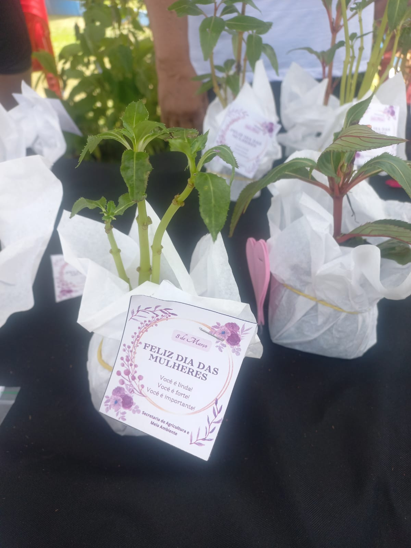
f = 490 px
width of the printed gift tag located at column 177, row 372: 7 centimeters
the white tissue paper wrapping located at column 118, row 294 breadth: 10 centimeters
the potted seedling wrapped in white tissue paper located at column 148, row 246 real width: 11 centimeters
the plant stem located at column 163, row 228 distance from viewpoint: 30 centimeters
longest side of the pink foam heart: 7 centimeters
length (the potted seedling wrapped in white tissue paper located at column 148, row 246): 20 centimeters
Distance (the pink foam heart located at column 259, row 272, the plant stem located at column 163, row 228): 11 centimeters
